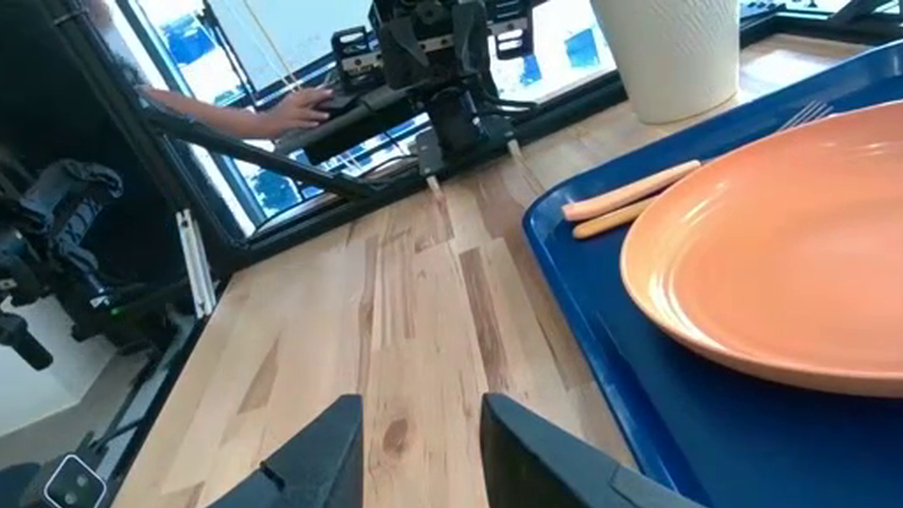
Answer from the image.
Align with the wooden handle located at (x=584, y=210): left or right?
Right
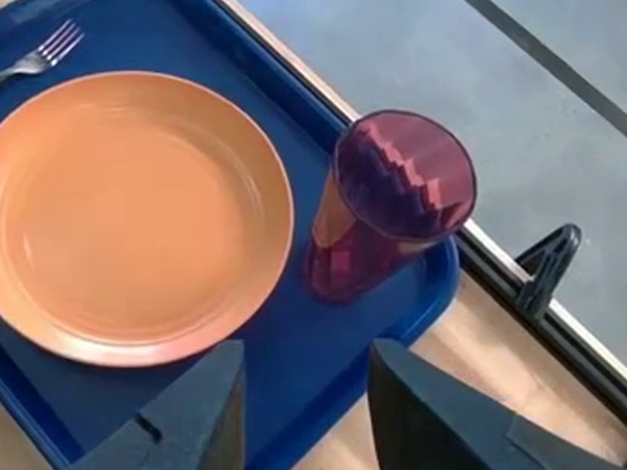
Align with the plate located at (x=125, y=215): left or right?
Left
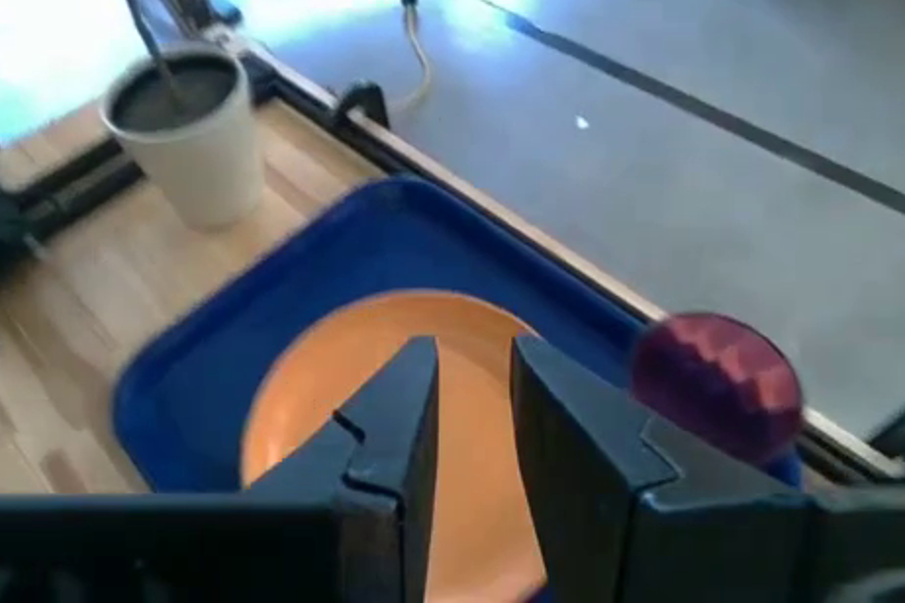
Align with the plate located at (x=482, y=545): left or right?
Right
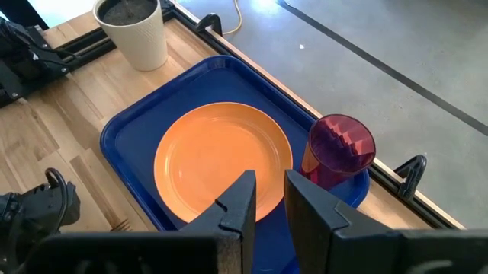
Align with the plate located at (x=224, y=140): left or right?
Left
